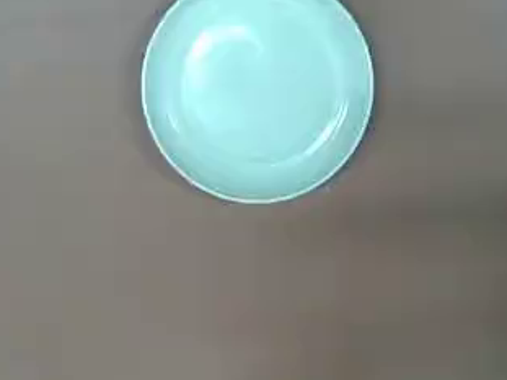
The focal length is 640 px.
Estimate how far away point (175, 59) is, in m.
0.550
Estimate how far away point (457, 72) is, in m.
0.564
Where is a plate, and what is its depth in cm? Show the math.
Location: (256, 62)
Edge pixels: (142, 86), (372, 86)
Size in pixels = 372 − 142 = 230 px
Actual size ≈ 20.0 cm
Distance = focal length × actual size / size in pixels = 640 × 20.0 / 230 = 55.7 cm
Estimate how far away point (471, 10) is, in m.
0.552
